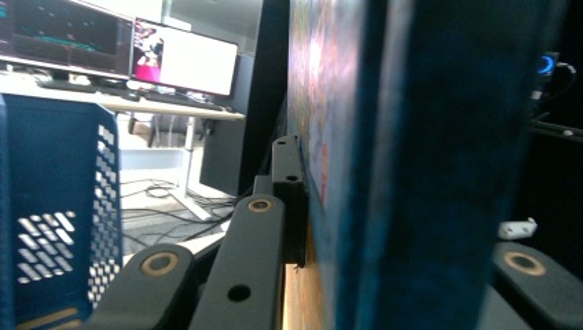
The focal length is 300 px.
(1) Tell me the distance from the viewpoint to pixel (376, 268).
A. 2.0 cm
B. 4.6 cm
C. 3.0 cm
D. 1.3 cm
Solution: B.
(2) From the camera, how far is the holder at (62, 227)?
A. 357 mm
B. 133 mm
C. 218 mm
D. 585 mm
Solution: A.
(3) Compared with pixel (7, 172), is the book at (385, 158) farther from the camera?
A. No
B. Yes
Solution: A.
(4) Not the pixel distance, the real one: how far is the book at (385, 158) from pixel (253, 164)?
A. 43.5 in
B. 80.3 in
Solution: B.
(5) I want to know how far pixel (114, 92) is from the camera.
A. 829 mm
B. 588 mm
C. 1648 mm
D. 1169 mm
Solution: C.
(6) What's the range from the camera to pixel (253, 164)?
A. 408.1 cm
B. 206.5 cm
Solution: B.
